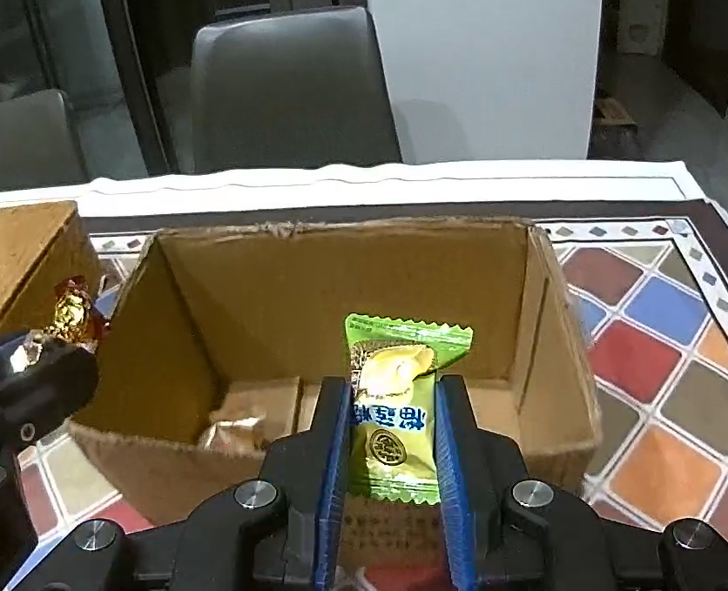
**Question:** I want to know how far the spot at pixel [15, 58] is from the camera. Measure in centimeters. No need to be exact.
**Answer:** 144 centimeters

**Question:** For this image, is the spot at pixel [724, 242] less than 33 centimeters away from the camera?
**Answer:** Nope

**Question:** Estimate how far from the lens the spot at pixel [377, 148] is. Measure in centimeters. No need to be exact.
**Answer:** 100 centimeters

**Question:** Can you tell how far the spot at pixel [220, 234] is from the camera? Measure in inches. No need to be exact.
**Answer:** 12 inches

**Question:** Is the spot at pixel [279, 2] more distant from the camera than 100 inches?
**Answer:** Nope

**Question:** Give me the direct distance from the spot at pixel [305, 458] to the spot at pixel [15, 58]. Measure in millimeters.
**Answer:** 1985 millimeters

